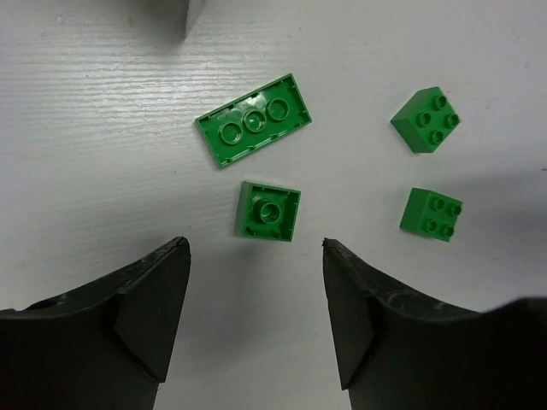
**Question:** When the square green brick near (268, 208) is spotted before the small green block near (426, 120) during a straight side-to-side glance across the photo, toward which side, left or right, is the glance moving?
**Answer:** Right

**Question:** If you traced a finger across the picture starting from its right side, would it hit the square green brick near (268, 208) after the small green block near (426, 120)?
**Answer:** Yes

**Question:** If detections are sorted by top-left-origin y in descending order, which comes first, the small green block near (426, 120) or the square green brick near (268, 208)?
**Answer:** The square green brick

